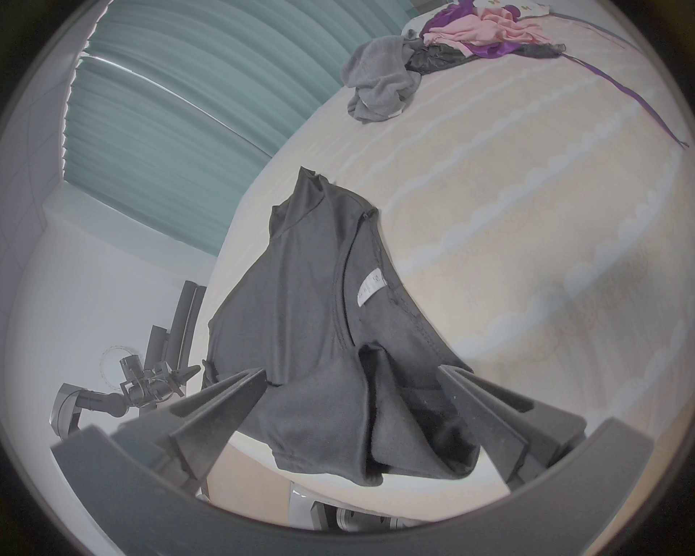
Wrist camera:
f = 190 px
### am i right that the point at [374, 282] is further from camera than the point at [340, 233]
No.

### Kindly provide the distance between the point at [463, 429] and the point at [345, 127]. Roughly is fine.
roughly 22 inches

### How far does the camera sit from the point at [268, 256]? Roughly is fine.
14 inches.

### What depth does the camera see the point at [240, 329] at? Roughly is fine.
About 13 inches.

